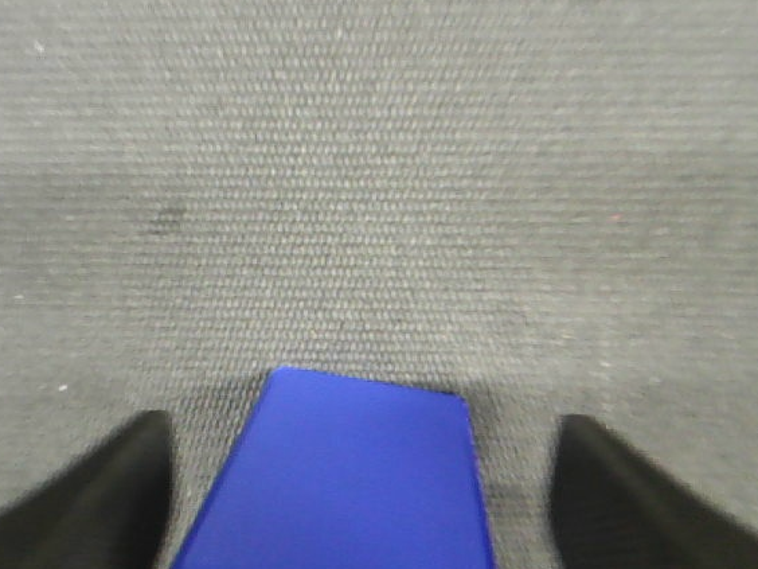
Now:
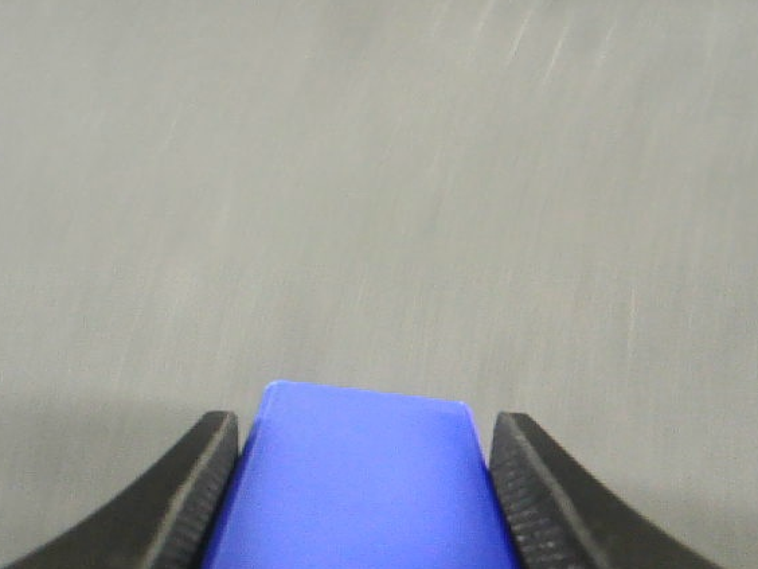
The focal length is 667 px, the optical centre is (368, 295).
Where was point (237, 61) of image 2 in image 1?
out of view
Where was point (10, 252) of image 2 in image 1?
out of view
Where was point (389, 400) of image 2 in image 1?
moved
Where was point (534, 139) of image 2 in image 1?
[370, 15]
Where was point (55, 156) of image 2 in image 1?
out of view
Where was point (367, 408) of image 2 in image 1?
moved
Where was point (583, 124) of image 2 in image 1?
out of view
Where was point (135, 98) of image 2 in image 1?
out of view
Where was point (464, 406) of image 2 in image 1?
moved
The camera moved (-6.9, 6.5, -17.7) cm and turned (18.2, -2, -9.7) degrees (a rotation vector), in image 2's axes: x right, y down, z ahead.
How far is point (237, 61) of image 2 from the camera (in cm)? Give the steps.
In image 1: out of view, so can't triangulate
Estimated depth ≈ 34.8 cm
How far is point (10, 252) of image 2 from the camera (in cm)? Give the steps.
In image 1: out of view, so can't triangulate
Estimated depth ≈ 35.7 cm
